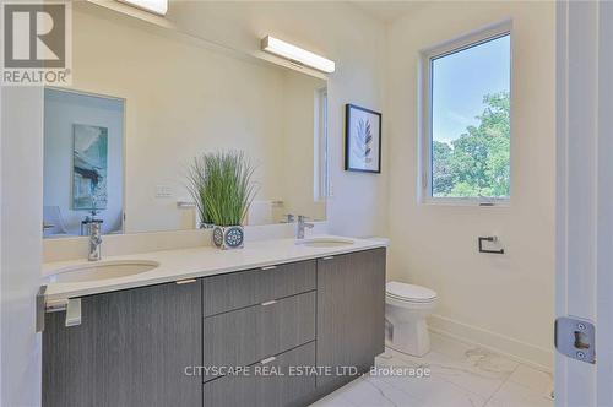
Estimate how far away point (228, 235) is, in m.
1.787
